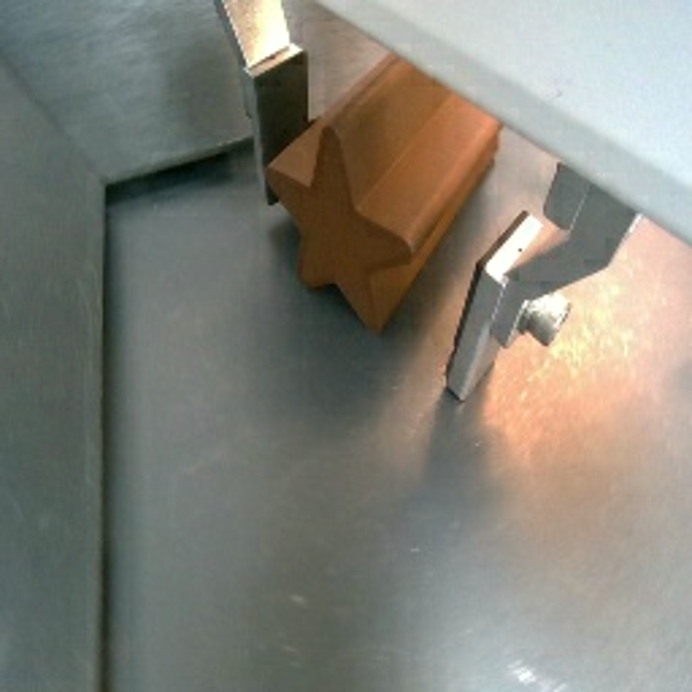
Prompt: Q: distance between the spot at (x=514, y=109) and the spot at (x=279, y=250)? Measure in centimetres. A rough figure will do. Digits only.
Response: 11

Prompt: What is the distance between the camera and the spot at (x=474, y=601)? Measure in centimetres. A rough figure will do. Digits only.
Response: 10

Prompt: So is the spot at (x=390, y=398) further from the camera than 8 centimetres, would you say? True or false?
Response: True.

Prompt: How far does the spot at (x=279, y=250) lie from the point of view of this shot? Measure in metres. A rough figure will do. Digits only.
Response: 0.16

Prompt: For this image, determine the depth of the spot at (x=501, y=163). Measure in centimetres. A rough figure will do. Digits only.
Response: 19

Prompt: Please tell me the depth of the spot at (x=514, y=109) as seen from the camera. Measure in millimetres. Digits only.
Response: 65

